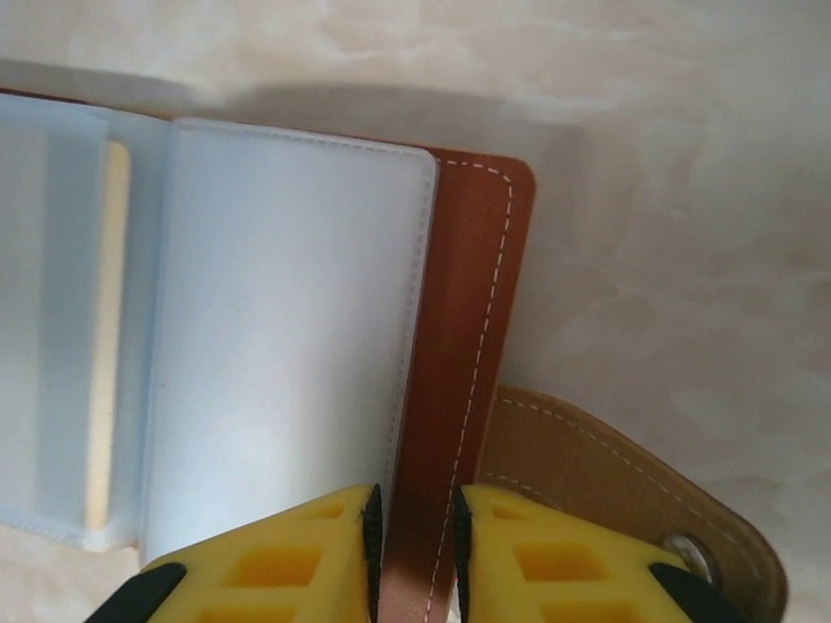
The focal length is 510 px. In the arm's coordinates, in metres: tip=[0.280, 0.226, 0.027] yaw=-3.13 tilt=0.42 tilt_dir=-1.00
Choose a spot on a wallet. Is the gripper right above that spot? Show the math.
Wallet: at (264, 399)
Spot straight below the gripper: (423, 500)
Error right in the image: about -0.031 m
Error up in the image: about 0.018 m
Image right, in the arm's axes = (cos(yaw), sin(yaw)) = (cos(-3.13), sin(-3.13)) = (-1.000, -0.012)
Image up, in the arm's axes = (-sin(yaw), cos(yaw)) = (0.012, -1.000)
Move = error right * image right + error up * image up = -0.031 * (-1.000, -0.012) + 0.018 * (0.012, -1.000) = (0.031, -0.018) m
Target = tip + move = (0.280, 0.226) + (0.031, -0.018) = (0.311, 0.208) m
Length of the move = sqrt(0.031^2 + (-0.018)^2) = 0.036 m
Lined up (within 0.02 m)? 0.036 >= 0.02, so no
